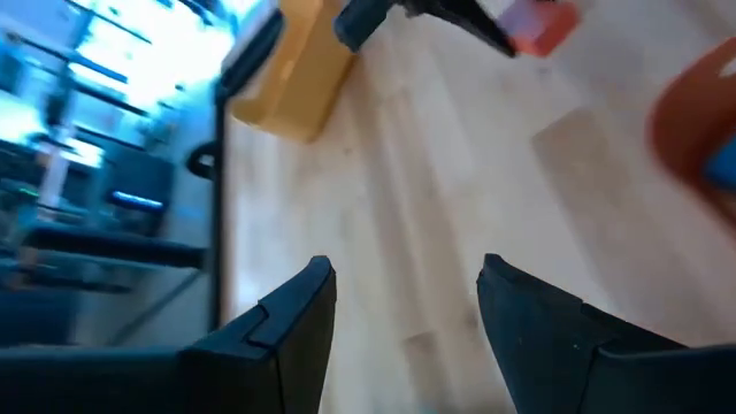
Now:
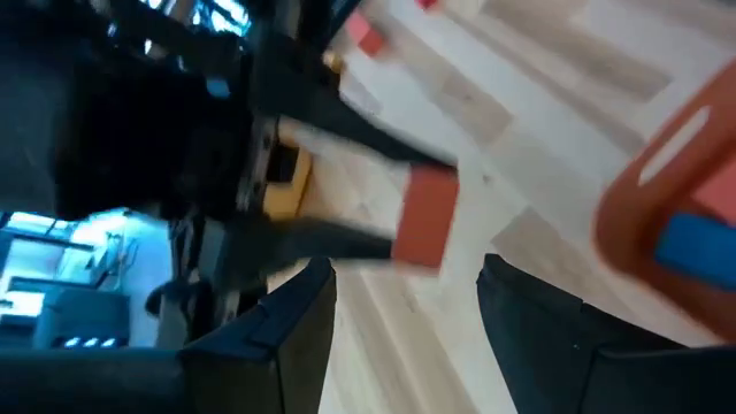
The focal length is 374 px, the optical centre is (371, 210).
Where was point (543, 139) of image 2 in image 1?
[623, 31]
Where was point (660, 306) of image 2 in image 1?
[695, 223]
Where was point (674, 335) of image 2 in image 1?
[698, 253]
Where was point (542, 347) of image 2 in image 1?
on the gripper
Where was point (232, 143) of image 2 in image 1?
out of view
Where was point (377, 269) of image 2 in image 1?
[407, 153]
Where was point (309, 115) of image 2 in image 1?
out of view
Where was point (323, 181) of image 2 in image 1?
[371, 58]
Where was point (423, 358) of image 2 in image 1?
[433, 241]
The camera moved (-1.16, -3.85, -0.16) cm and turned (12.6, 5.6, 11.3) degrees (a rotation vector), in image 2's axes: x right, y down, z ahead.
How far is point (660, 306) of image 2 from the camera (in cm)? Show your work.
In image 1: (695, 223)
Lens distortion: small
Without the rotation = (695, 223) rotated by (-12.6, -5.6, -11.3) degrees = (644, 245)
Parallax in y = 245 - 306 = -61 px
Pixels from centre = 245 - 210 = 35 px
Depth = (focal length · move down - pixels from centre · move ahead) / parallax = (374 · (-3.85) - 35 · (-0.16)) / (-61) = (-1439.9 - (-5.6)) / (-61) = -1434.3 / (-61) = 23.5 cm
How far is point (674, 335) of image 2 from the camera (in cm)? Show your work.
In image 1: (698, 253)
Lens distortion: small
Without the rotation = (698, 253) rotated by (-12.6, -5.6, -11.3) degrees = (657, 273)
Parallax in y = 273 - 335 = -62 px
Pixels from centre = 273 - 210 = 63 px
Depth = (focal length · move down - pixels from centre · move ahead) / parallax = (374 · (-3.85) - 63 · (-0.16)) / (-62) = (-1439.9 - (-10.08)) / (-62) = -1429.82 / (-62) = 23.1 cm
